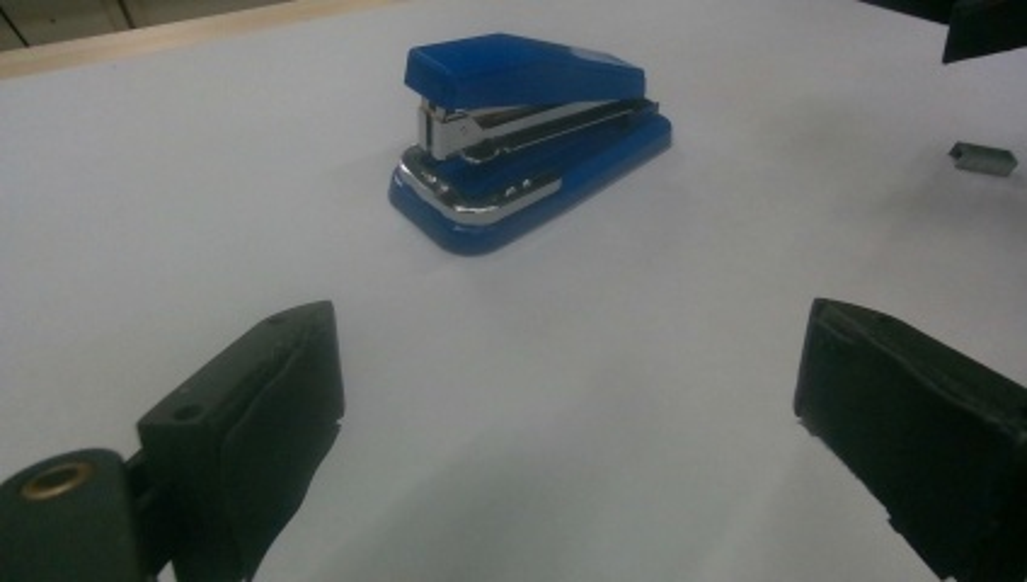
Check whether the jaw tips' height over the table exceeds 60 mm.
no
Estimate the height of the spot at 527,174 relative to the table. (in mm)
16 mm
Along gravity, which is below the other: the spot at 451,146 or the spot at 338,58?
the spot at 338,58
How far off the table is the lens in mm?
132 mm
